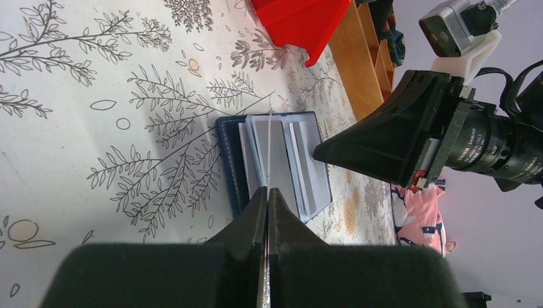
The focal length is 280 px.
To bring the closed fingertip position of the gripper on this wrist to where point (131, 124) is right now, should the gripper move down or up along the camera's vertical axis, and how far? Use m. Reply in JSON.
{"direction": "up", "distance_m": 0.034}

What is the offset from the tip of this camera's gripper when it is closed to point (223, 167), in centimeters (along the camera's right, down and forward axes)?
(-3.0, -1.2, 3.1)

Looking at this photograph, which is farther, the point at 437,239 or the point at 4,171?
the point at 437,239

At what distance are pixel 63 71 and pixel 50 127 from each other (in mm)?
24

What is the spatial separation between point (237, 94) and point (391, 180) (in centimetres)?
15.6

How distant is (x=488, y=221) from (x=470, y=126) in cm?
60.0

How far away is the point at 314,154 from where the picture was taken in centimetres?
26.6

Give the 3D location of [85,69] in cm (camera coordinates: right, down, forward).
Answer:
(-8.0, -3.7, 11.7)

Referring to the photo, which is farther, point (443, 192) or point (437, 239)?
point (443, 192)

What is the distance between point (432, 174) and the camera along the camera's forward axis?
23.3 cm

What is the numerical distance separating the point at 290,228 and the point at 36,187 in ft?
0.301

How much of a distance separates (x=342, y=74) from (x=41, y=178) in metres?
0.385

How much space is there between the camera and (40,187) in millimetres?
99

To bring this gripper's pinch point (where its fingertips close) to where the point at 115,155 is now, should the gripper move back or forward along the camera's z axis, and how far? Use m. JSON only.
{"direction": "back", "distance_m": 0.027}

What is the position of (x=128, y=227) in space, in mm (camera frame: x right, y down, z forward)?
(-65, 32, 123)

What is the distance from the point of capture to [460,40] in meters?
0.222

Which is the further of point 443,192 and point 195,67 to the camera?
point 443,192

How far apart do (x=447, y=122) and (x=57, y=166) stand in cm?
25.7

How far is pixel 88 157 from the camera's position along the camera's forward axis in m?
0.113

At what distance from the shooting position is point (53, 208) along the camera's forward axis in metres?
0.101

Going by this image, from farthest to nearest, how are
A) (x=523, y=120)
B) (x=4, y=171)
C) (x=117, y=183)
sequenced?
(x=523, y=120) → (x=117, y=183) → (x=4, y=171)

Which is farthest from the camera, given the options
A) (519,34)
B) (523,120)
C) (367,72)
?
(519,34)

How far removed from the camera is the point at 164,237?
137 millimetres

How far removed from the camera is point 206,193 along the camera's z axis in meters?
0.164

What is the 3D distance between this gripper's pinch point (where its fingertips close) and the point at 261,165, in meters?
0.045

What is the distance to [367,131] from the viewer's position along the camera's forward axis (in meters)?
0.249

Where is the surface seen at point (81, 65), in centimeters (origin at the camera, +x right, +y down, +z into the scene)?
(-8.1, -3.9, 11.5)
